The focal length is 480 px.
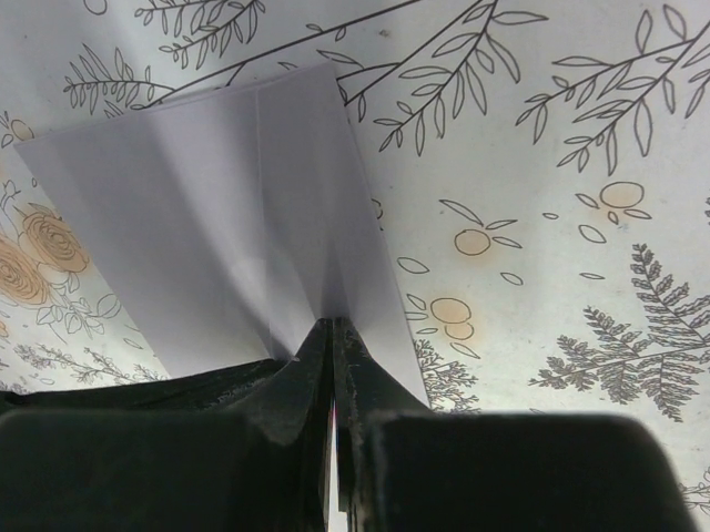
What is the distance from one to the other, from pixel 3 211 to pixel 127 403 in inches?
3.85

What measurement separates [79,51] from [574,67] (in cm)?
11.7

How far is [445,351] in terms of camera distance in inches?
5.76

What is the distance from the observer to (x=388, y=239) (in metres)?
0.128

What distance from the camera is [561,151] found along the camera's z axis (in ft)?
0.335

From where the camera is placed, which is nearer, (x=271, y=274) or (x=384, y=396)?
(x=384, y=396)

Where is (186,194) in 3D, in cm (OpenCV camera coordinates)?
(-4.9, -2.1, 13.8)

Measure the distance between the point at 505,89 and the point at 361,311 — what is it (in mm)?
74

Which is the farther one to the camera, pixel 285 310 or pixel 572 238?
pixel 285 310

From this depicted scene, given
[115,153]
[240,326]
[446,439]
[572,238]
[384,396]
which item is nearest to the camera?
[446,439]

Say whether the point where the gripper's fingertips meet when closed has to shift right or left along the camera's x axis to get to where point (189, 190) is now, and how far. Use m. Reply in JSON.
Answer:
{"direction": "left", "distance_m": 0.041}

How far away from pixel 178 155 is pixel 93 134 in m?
0.028

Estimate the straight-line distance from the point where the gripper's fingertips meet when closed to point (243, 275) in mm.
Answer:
34

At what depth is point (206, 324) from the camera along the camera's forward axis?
172 millimetres

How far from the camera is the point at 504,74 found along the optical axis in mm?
96

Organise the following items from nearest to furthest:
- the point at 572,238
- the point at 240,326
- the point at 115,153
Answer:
the point at 572,238 < the point at 115,153 < the point at 240,326

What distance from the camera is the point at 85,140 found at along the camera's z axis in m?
0.137

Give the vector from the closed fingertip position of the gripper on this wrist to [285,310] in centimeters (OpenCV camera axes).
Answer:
(-1.6, -0.5, 0.6)

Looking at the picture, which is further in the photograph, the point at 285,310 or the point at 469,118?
the point at 285,310

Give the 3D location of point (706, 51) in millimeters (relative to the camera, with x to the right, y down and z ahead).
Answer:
(61, -37, 85)

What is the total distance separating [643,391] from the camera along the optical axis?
13.4cm

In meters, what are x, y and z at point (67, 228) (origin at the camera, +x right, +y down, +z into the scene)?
(-0.101, -0.013, 0.163)

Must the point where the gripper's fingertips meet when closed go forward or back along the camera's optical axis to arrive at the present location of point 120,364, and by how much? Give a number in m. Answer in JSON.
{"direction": "forward", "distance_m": 0.061}

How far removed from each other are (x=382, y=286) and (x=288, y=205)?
0.035m

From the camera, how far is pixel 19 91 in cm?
13.3

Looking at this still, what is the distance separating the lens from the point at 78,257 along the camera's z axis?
17.2 centimetres
